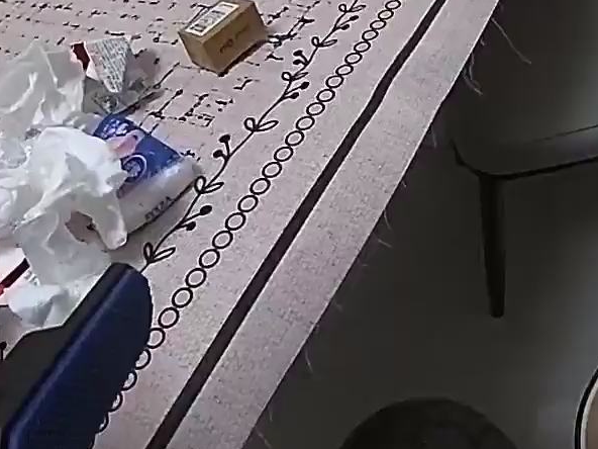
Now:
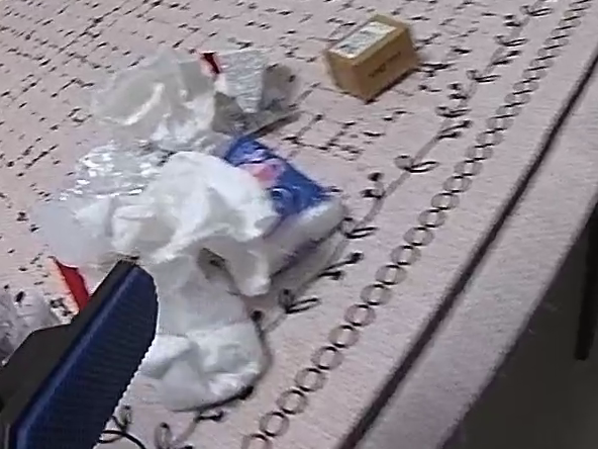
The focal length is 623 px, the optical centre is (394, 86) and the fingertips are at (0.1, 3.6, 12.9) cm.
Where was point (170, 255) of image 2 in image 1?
[37, 213]
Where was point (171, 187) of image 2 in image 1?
[43, 160]
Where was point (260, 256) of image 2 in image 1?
[117, 211]
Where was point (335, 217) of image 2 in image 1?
[189, 177]
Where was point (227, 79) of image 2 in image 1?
[95, 65]
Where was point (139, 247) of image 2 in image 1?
[17, 212]
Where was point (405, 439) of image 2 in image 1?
[254, 365]
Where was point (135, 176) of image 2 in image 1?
[20, 158]
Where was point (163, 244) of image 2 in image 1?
[33, 206]
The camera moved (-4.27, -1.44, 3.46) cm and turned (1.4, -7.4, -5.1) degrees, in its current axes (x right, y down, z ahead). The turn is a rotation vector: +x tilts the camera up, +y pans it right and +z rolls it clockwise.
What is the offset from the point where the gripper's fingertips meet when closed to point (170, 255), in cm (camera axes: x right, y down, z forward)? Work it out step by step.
Match in image 1: (37, 213)
Lens distortion: large, but it has little effect on this depth
Without the rotation = (37, 213) rotated by (-1.4, 7.4, 5.1) degrees = (126, 193)
Parallax in y = 193 − 255 = -62 px
Pixels from centre = 193 − 86 = 107 px
Depth = (focal length × move down − pixels from centre × move ahead) / parallax = (623 × (-1.44) − 107 × 3.46) / (-62) = (-897.12 − 370.22) / (-62) = -1267.34 / (-62) = 20.4 cm
Right of the camera ≈ -7.9 cm
Down from the camera ≈ 6.0 cm
From the fingertips = (right, down, depth) − fingertips = (-7.9, 6.0, 20.4) − (0.1, 3.6, 12.9) = (-8.0, 2.4, 7.5) cm
Between the fingers? no
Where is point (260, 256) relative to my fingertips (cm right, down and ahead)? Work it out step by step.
Match in image 1: (117, 211)
Lens distortion: too large to triangulate
Depth ≈ 24.1 cm
Right of the camera ≈ -5.4 cm
Down from the camera ≈ 6.9 cm
From the fingertips = (right, down, depth) − fingertips = (-5.4, 6.9, 24.1) − (0.1, 3.6, 12.9) = (-5.5, 3.3, 11.2) cm
Between the fingers? no
